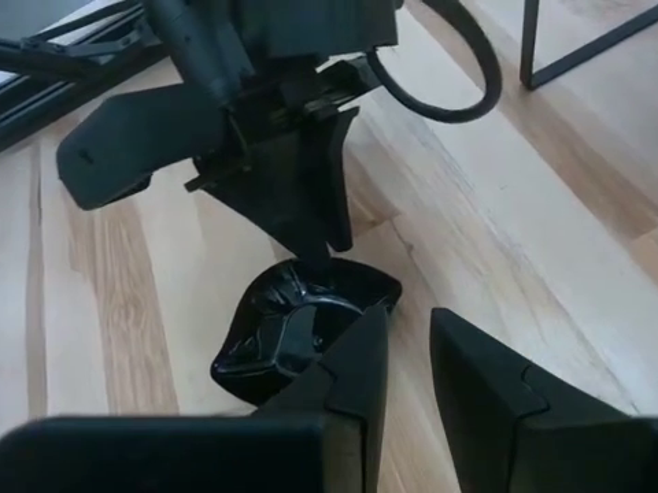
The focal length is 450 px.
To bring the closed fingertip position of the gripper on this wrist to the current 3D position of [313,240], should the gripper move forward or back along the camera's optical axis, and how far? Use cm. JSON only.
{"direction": "forward", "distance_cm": 12.0}

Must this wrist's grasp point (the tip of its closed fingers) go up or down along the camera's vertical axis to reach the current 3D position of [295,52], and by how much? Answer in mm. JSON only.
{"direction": "up", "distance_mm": 99}

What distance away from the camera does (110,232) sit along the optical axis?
14.10 inches

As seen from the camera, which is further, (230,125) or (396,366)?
(396,366)

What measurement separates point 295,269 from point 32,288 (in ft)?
0.775

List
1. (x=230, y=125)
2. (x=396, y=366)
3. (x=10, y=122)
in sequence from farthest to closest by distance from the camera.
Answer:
(x=10, y=122)
(x=396, y=366)
(x=230, y=125)

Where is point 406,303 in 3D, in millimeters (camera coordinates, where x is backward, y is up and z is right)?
(-249, -32, 44)

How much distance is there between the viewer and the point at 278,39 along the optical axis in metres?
0.189

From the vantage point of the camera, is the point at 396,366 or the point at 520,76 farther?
the point at 520,76

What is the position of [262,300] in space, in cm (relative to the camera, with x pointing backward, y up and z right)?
(-24.5, -2.9, -3.5)

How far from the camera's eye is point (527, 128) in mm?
272

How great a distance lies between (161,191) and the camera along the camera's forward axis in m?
0.360

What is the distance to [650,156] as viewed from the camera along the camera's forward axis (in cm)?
23.6

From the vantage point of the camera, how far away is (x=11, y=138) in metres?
0.455

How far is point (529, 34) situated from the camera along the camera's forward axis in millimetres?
250

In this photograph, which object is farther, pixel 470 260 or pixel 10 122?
pixel 10 122

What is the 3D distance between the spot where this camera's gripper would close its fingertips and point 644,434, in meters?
0.074

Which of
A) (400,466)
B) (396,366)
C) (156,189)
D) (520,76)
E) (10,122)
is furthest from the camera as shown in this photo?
(10,122)

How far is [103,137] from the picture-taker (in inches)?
6.08

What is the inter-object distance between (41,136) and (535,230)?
45.1cm

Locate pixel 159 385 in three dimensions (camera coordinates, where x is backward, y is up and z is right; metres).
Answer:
(-0.282, -0.085, -0.103)

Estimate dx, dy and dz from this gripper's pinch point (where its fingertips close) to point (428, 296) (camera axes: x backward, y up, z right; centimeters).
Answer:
(-13.9, -0.9, 3.6)

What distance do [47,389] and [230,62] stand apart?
0.831ft

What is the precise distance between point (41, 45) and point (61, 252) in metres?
0.195

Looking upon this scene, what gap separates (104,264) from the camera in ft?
1.130

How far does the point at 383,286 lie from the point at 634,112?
0.601 ft

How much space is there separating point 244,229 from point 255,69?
13.7 cm
